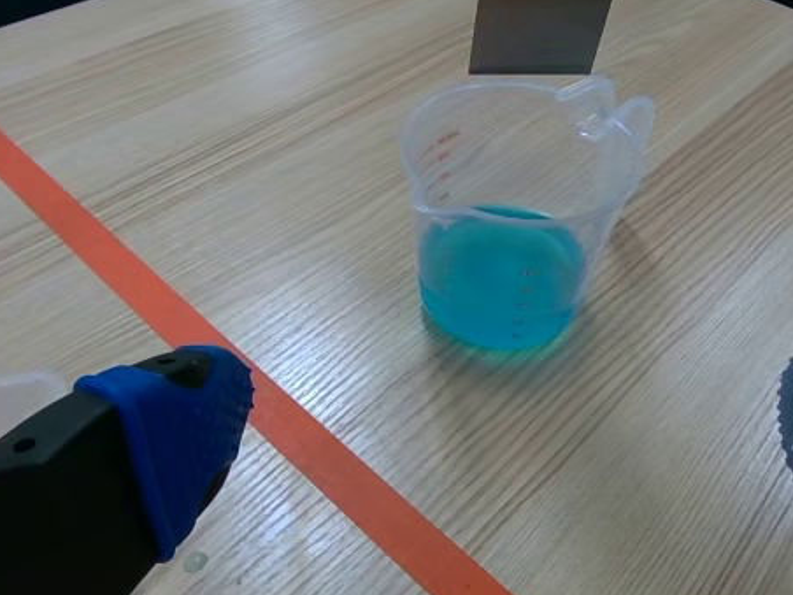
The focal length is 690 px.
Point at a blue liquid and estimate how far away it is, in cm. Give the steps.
Position in the image: (500, 283)
Opposite edges: (420, 277), (583, 277)
Size in pixels = 583 - 420 = 163 px
Real size ≈ 6.9 cm
Depth = focal length * real size / size in pixels = 690 * 6.9 / 163 = 29.2 cm
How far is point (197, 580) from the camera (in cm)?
23.7
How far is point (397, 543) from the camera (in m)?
0.25
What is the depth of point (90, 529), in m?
0.08
